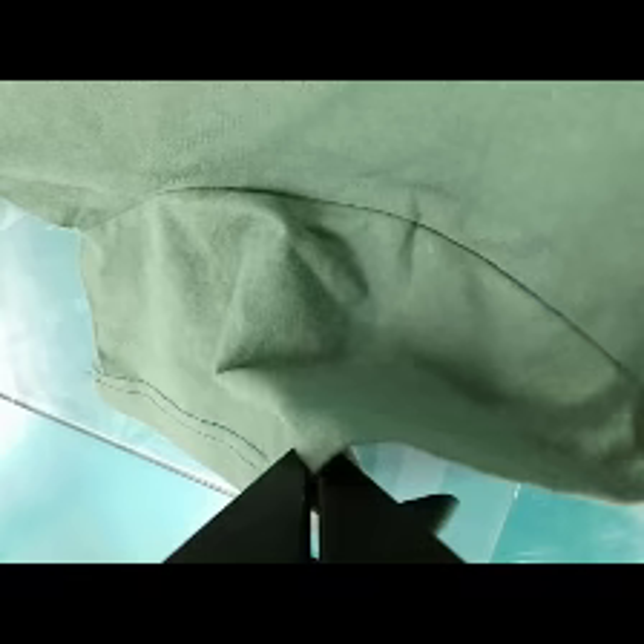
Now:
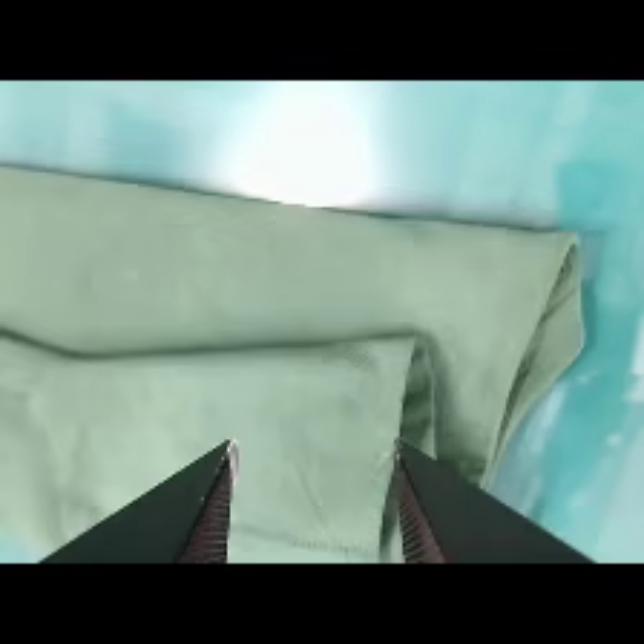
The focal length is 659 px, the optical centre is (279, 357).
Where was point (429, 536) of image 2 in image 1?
on the gripper
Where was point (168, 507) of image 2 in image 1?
on the gripper
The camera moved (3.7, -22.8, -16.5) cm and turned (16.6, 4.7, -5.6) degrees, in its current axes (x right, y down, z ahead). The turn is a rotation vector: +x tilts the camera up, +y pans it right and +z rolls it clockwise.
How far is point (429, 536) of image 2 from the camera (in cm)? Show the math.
Match in image 1: it moves with the camera, so can't triangulate
Depth by eye ≈ 13.2 cm
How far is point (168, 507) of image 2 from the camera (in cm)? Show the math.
Match in image 1: it moves with the camera, so can't triangulate
Depth by eye ≈ 12.6 cm
